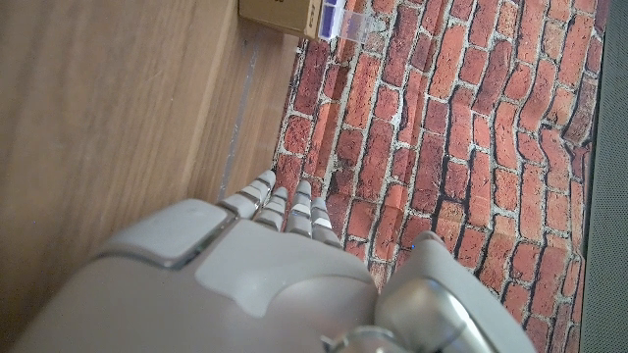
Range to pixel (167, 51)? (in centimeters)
13.1 centimeters

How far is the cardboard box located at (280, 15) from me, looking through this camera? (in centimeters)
20.7 centimeters

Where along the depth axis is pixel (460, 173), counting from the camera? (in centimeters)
55.2 centimeters

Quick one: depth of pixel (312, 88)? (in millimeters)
551 millimeters

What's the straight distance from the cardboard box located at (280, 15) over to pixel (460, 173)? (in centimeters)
54.0 centimeters

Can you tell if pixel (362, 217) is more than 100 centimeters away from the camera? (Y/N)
N

